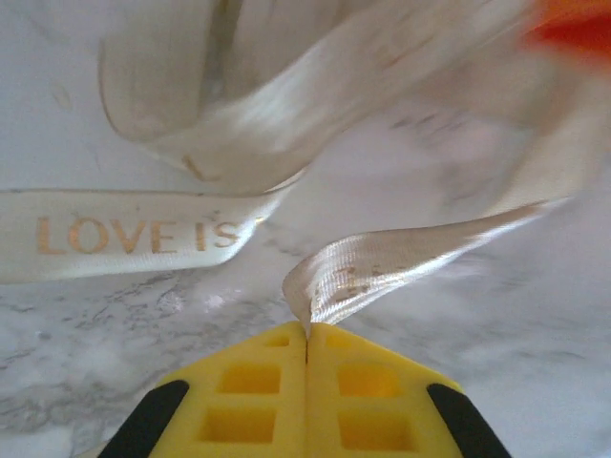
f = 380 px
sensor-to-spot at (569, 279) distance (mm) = 133
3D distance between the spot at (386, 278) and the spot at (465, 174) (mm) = 41
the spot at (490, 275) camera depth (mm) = 128
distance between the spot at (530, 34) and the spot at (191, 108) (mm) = 98
